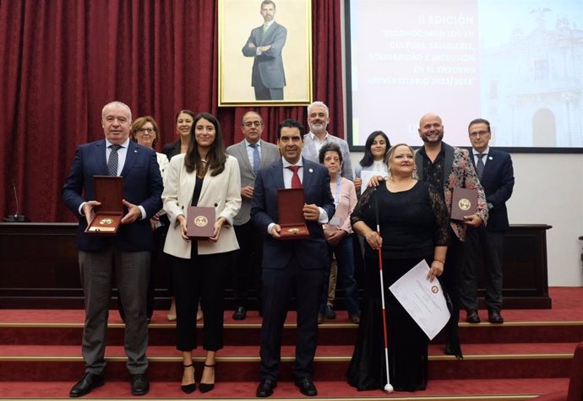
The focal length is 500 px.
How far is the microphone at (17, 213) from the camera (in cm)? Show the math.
Edge pixels: (12, 183), (27, 222)
Actual size across the line of sight ≈ 38.7 cm
Apparent size = √((27 - 12)² + (222 - 183)²) = 42 px
Distance = focal length × actual size / apparent size = 500 × 38.7 / 42 = 460.7 cm
